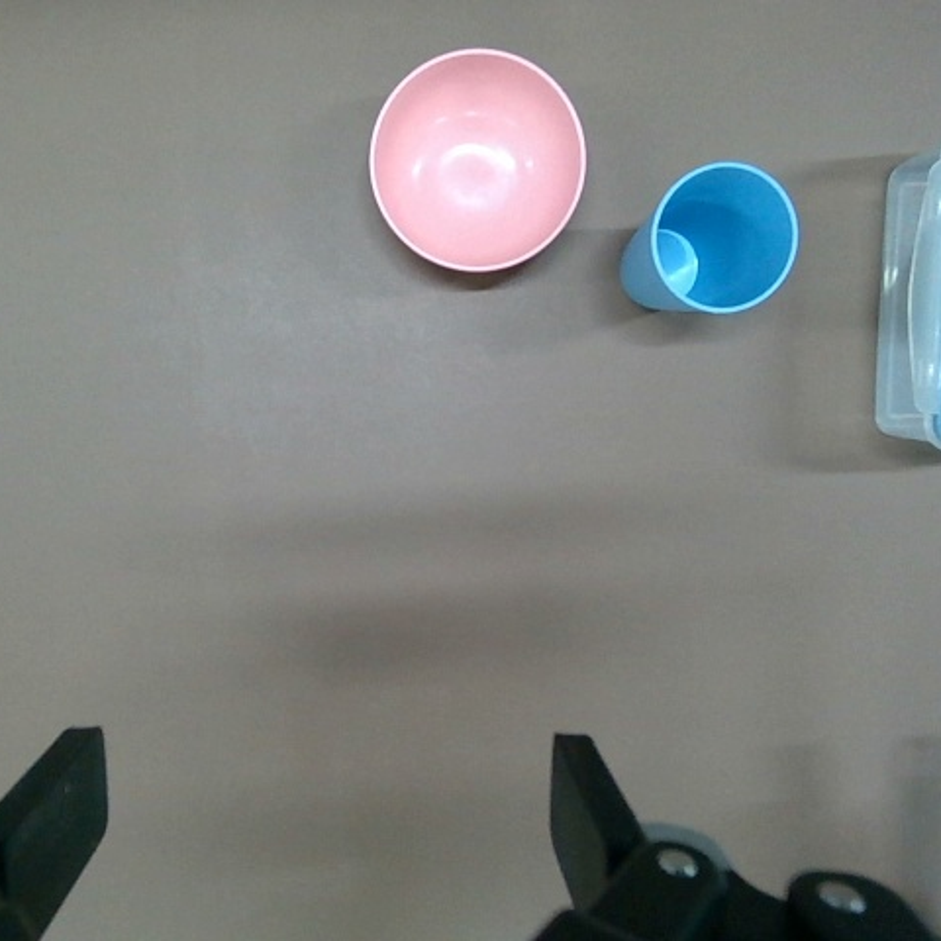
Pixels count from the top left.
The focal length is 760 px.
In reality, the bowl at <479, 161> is 13 centimetres wide.
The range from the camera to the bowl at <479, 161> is 51 centimetres.
